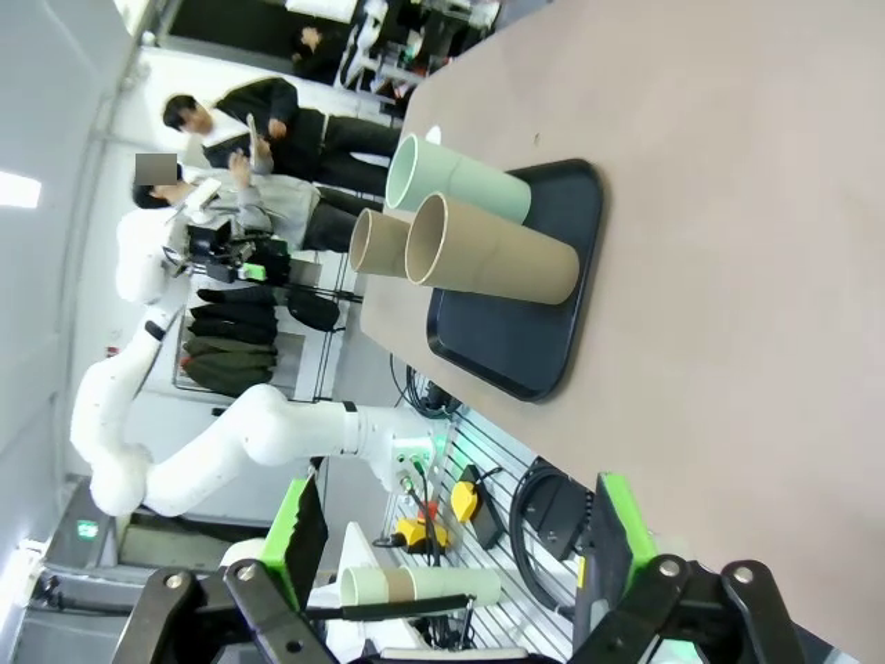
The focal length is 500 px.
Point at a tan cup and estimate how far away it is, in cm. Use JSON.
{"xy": [462, 248], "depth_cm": 42.0}
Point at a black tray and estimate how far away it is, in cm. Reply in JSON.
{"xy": [512, 342], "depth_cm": 58.2}
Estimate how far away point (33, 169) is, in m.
2.210
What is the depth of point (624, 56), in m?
0.454
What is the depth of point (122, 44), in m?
2.836
